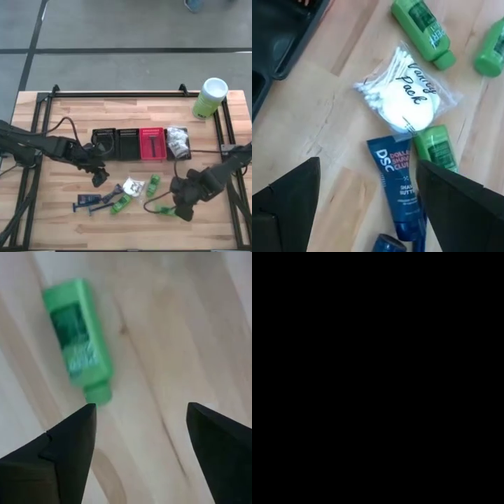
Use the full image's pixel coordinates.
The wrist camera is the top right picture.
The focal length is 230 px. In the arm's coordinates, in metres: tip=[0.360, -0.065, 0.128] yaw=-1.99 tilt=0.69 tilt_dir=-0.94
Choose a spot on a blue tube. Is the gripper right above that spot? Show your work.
Blue tube: at (397, 183)
Where the gripper would land: (313, 174)
Error right in the picture ≈ 0.075 m
Error up in the picture ≈ -0.008 m
Picture right, in the arm's axes = (cos(yaw), sin(yaw)) = (cos(-1.99), sin(-1.99)) = (-0.407, -0.913)
Picture up, in the arm's axes = (-sin(yaw), cos(yaw)) = (0.913, -0.407)
Move = error right * picture right + error up * picture up = 0.075 * (-0.407, -0.913) + (-0.008) * (0.913, -0.407) = (-0.038, -0.065) m
New position = tip + move = (0.360, -0.065) + (-0.038, -0.065) = (0.322, -0.130) m
Distance to move = sqrt((-0.038)^2 + (-0.065)^2) = 0.075 m
Lined up (within 0.02 m)? 0.075 >= 0.02, so no
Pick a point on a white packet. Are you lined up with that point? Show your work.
White packet: at (409, 101)
Where the gripper would land: (313, 174)
Error right in the picture ≈ 0.086 m
Error up in the picture ≈ 0.071 m
Picture right, in the arm's axes = (cos(yaw), sin(yaw)) = (cos(-1.99), sin(-1.99)) = (-0.407, -0.913)
Picture up, in the arm's axes = (-sin(yaw), cos(yaw)) = (0.913, -0.407)
Move = error right * picture right + error up * picture up = 0.086 * (-0.407, -0.913) + 0.071 * (0.913, -0.407) = (0.030, -0.107) m
New position = tip + move = (0.360, -0.065) + (0.030, -0.107) = (0.390, -0.172) m
Distance to move = sqrt(0.030^2 + (-0.107)^2) = 0.111 m
Lined up (within 0.02 m)? 0.111 >= 0.02, so no
